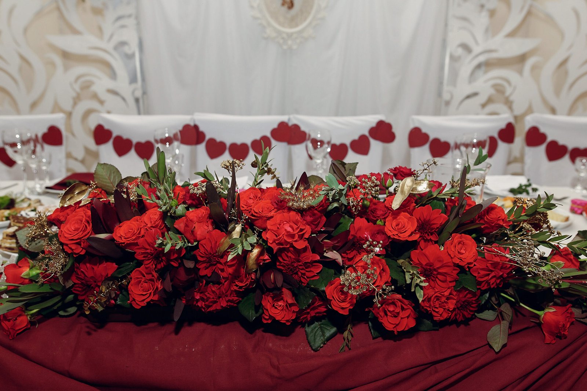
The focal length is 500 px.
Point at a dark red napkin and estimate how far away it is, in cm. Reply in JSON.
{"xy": [74, 178], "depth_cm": 163.2}
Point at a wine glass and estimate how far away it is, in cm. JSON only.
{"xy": [318, 147], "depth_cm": 157.8}
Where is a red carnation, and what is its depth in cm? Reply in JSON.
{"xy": [286, 231], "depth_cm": 84.7}
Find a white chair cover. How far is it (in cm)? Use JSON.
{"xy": [457, 126], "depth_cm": 204.3}
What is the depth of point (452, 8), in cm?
258.9
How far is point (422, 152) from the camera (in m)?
2.072
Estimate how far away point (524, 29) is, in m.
2.672
